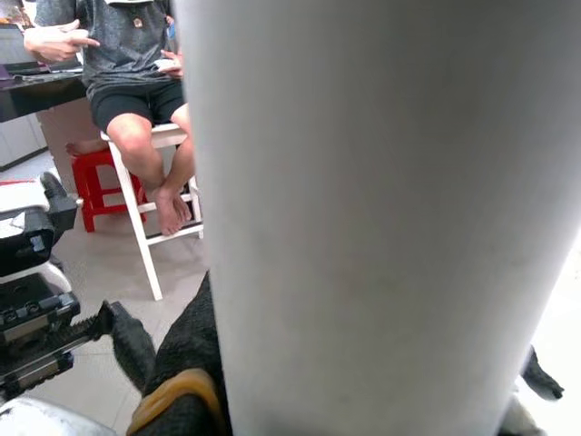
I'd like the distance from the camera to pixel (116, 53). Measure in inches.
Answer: 45.0 inches
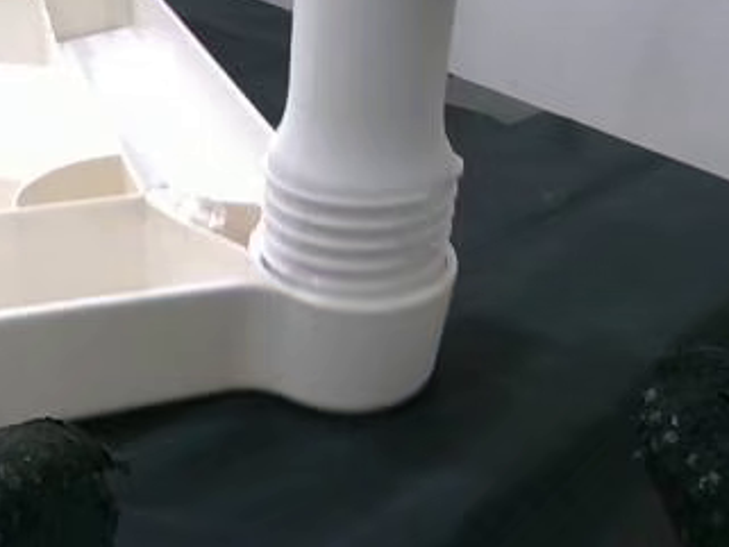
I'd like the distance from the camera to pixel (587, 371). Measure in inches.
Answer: 12.1 inches
